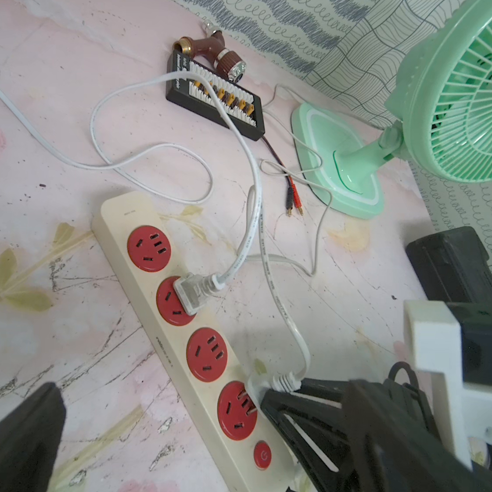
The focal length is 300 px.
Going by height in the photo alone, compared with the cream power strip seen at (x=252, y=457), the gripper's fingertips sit higher.
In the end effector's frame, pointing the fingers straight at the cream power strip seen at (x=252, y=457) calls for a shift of 1.4 in right and 6.0 in down.
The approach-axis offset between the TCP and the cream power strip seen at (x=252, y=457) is 2.5 in.
